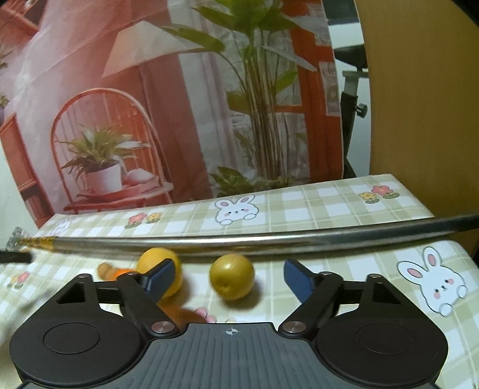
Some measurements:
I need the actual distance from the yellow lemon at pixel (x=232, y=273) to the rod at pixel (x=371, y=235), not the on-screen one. about 184 millimetres
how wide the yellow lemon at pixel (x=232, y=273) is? about 48 millimetres
